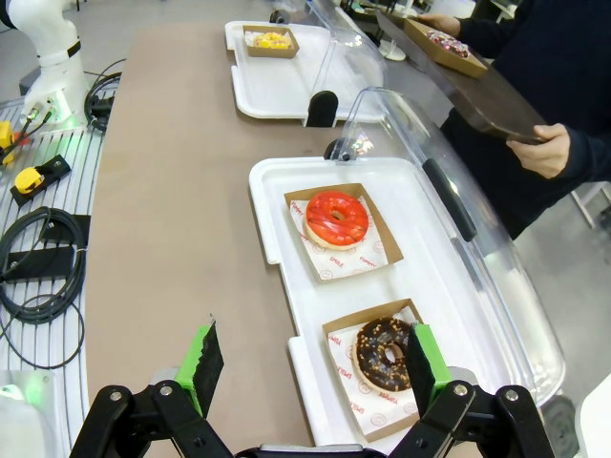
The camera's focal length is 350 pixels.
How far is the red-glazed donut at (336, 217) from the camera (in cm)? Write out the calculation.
Physical size: about 8.8 cm
Opposite edges: (305, 220), (368, 220)
Size in pixels = 368 - 305 = 63 px
Distance from the camera = focal length * physical size / size in pixels = 350 * 8.8 / 63 = 48.9 cm
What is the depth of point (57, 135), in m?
0.678
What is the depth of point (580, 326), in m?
1.626
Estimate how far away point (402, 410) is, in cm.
36.3
